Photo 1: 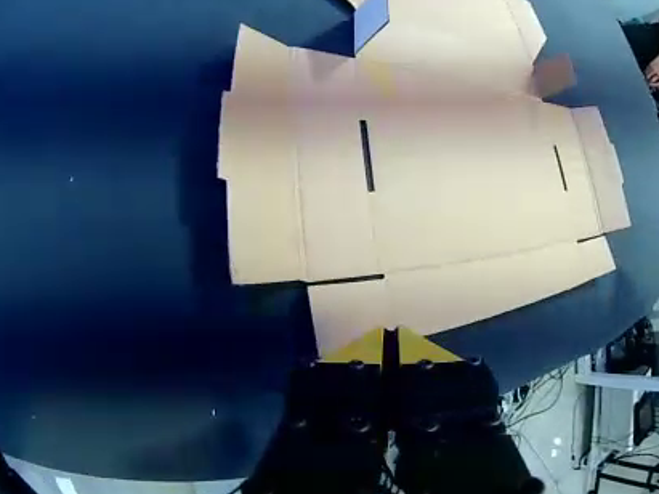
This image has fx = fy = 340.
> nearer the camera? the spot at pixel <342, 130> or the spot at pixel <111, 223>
the spot at pixel <111, 223>
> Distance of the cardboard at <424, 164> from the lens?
0.197 m
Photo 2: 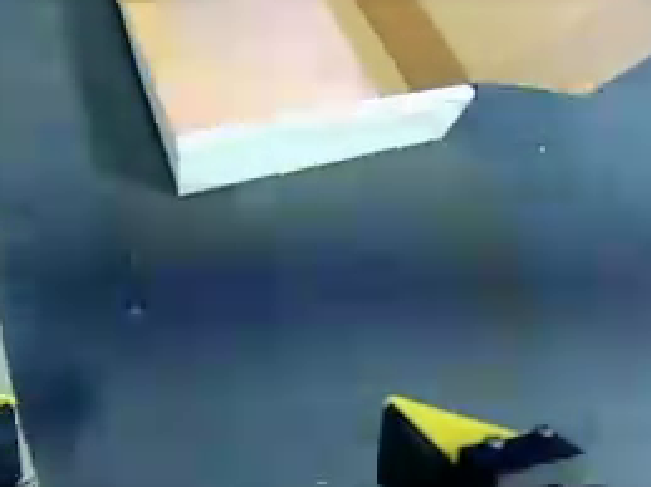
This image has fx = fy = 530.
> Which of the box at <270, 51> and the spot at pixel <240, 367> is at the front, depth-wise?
the spot at pixel <240, 367>
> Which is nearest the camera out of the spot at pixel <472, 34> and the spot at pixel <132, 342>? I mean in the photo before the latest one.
the spot at pixel <132, 342>
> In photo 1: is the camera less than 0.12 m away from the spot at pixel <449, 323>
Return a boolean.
false
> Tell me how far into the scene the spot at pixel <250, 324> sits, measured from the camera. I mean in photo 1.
0.160 m
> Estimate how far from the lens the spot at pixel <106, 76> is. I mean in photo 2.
0.243 m
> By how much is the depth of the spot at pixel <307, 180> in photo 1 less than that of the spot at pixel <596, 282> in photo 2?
0.095 m
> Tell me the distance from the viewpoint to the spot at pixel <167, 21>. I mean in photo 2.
0.262 m
